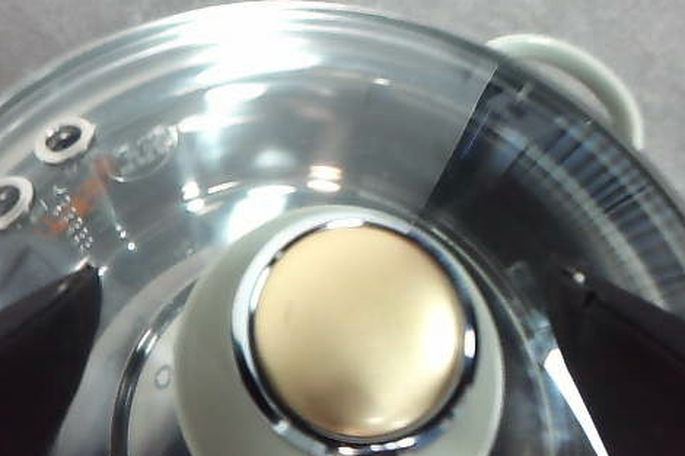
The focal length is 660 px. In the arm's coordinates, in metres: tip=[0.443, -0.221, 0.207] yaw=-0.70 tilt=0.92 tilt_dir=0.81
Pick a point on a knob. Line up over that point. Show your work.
Knob: at (354, 331)
Going straight down, the gripper lands at: (323, 283)
Gap right in the image ≈ 0.005 m
Gap up in the image ≈ -0.011 m
Image right, in the arm's axes = (cos(yaw), sin(yaw)) = (cos(-0.70), sin(-0.70)) = (0.765, -0.644)
Image up, in the arm's axes = (-sin(yaw), cos(yaw)) = (0.644, 0.765)
Move = gap right × image right + gap up × image up = 0.005 × (0.765, -0.644) + (-0.011) × (0.644, 0.765) = (-0.003, -0.012) m
Target = tip + move = (0.443, -0.221) + (-0.003, -0.012) = (0.440, -0.233) m
Distance to move = √((-0.003)² + (-0.012)²) = 0.012 m
Lined up before moving (within 0.02 m)? 0.012 < 0.02, so yes
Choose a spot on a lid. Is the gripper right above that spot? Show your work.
Lid: at (284, 104)
Going straight down, the gripper lands at: (323, 283)
Gap right in the image ≈ -0.009 m
Gap up in the image ≈ 0.088 m
Image right, in the arm's axes = (cos(yaw), sin(yaw)) = (cos(-0.70), sin(-0.70)) = (0.765, -0.644)
Image up, in the arm's axes = (-sin(yaw), cos(yaw)) = (0.644, 0.765)
Move = gap right × image right + gap up × image up = -0.009 × (0.765, -0.644) + 0.088 × (0.644, 0.765) = (0.050, 0.073) m
Target = tip + move = (0.443, -0.221) + (0.050, 0.073) = (0.493, -0.148) m
Distance to move = √(0.050² + 0.073²) = 0.088 m
Lined up (within 0.02 m)? 0.088 ≥ 0.02, so no
